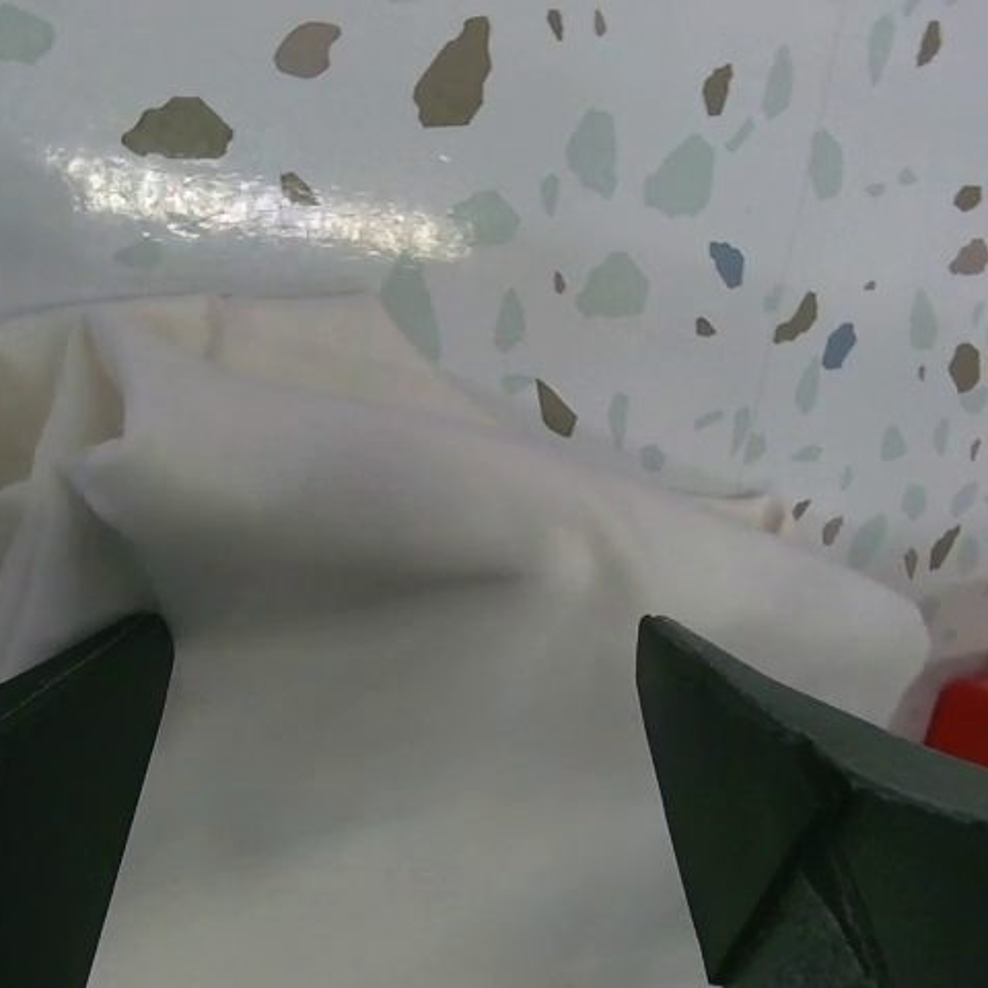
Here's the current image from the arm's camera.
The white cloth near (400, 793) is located 62 millimeters from the end effector's fingertips.
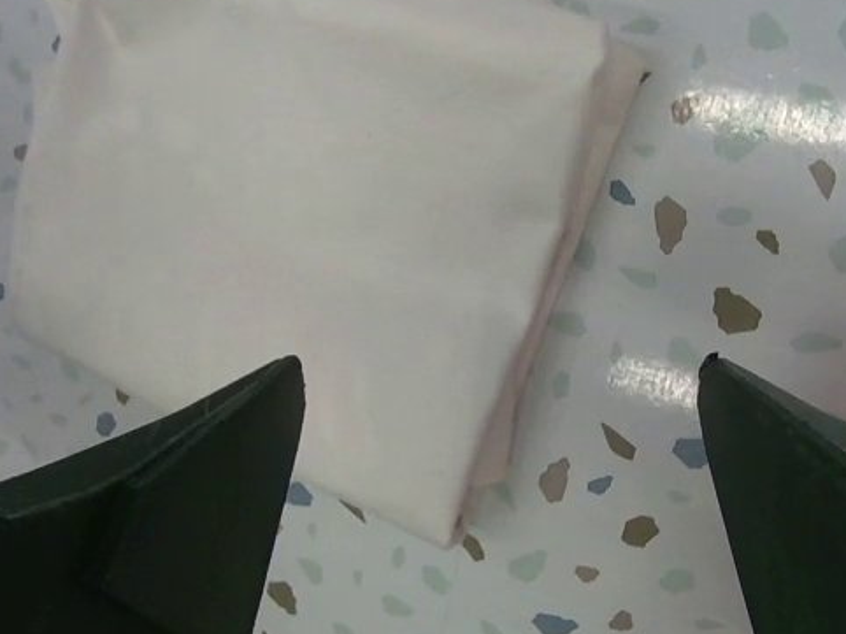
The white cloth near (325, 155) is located 165 millimeters from the end effector's fingertips.
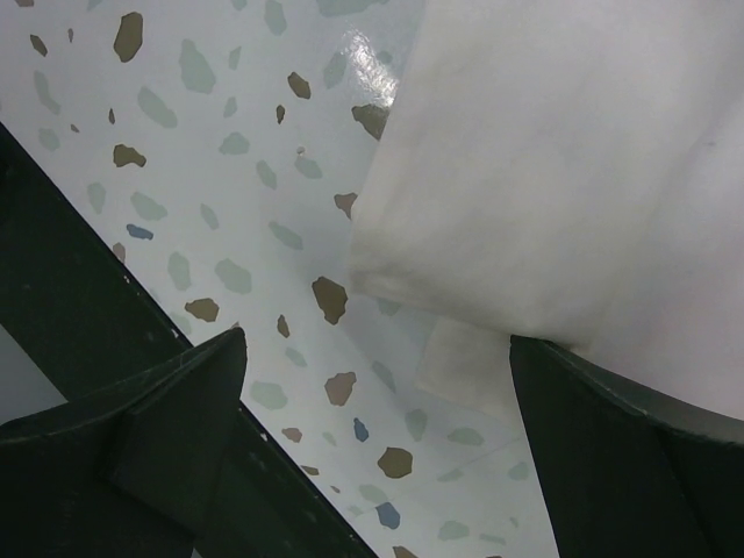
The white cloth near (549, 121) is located 84 millimeters from the end effector's fingertips.
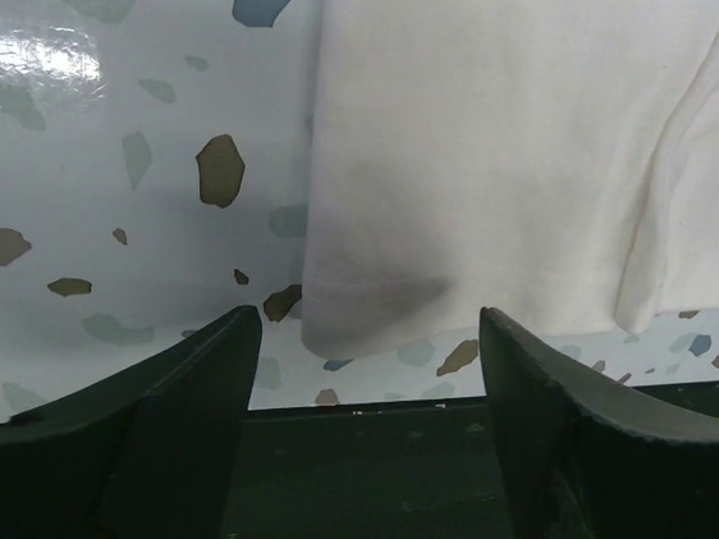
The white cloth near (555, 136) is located 81 millimeters from the end effector's fingertips.
